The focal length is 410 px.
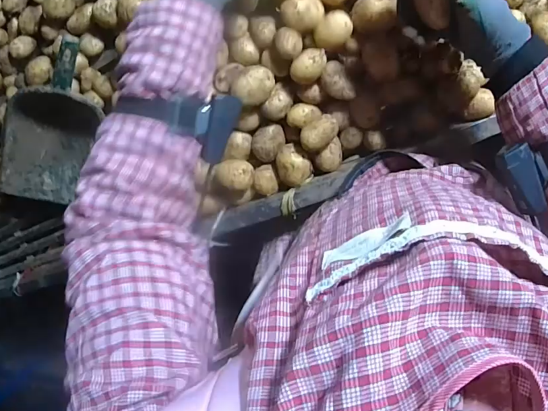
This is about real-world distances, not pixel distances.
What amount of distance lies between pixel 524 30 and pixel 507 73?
0.162ft

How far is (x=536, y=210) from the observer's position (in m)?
0.33

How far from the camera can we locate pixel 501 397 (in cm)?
16.7

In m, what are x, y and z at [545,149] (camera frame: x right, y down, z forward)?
(0.257, -0.046, 0.314)

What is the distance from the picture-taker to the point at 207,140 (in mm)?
394

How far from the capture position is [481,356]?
156 millimetres

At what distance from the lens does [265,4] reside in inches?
20.00

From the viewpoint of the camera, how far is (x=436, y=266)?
0.19 metres

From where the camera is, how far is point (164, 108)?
34.5 cm

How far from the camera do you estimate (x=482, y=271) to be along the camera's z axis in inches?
7.36

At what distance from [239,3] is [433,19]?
9.49 inches

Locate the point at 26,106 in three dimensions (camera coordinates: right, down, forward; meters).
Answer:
(-0.411, -0.164, 0.572)

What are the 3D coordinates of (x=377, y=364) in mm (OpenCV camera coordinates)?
(50, 74, 176)

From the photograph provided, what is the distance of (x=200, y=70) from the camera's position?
1.122 ft
